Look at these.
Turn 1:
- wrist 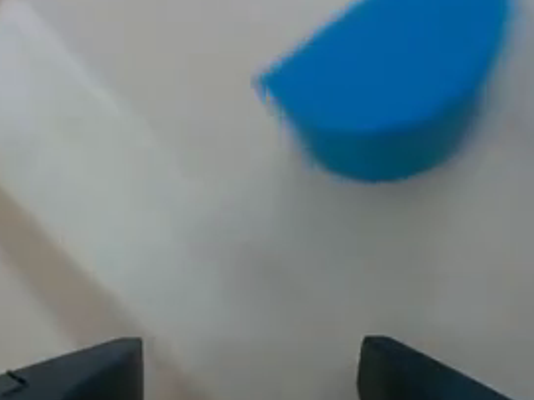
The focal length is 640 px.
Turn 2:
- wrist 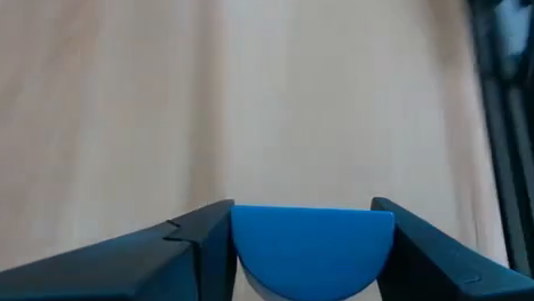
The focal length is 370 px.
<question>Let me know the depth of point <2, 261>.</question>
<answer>~13.3 cm</answer>
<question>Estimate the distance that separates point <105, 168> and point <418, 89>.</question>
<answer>~14.7 cm</answer>
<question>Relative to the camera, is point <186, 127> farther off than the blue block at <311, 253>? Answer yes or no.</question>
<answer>Yes</answer>
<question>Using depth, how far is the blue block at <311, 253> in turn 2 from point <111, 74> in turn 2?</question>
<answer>~12.3 cm</answer>
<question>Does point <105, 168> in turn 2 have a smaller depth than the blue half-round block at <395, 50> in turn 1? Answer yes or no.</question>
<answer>No</answer>
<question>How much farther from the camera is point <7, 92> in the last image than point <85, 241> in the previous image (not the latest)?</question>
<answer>2.2 cm</answer>
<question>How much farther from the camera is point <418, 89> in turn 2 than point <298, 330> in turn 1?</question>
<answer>6.2 cm</answer>
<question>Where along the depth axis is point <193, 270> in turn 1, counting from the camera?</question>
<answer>~12.6 cm</answer>
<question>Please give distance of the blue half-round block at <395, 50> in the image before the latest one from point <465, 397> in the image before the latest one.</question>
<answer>~4.8 cm</answer>
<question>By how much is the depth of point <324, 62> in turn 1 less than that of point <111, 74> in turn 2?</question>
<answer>6.6 cm</answer>
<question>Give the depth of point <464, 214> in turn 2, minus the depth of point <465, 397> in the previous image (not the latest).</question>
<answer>8.1 cm</answer>
